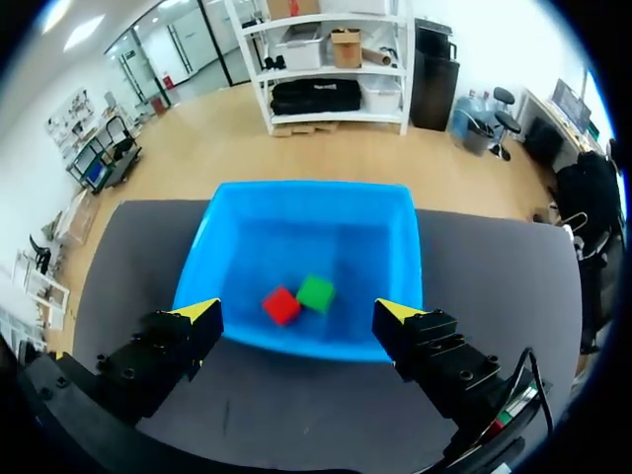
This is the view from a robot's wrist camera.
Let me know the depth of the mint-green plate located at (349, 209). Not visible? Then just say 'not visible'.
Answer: not visible
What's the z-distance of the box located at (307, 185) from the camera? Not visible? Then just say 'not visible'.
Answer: 22.0 cm.
